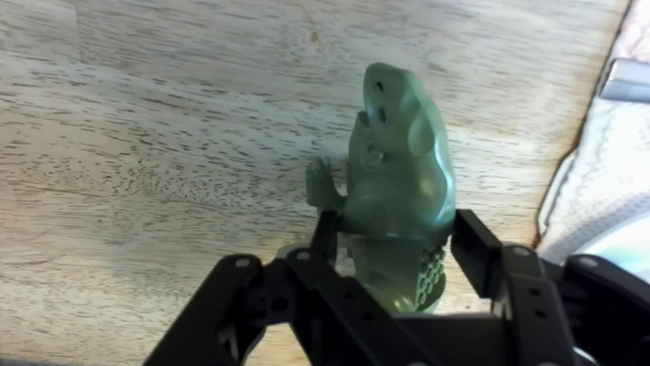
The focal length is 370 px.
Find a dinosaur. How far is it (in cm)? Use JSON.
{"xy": [400, 168], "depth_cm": 14.2}
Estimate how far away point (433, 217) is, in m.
0.141
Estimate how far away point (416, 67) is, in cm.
17.6
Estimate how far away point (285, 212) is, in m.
0.207
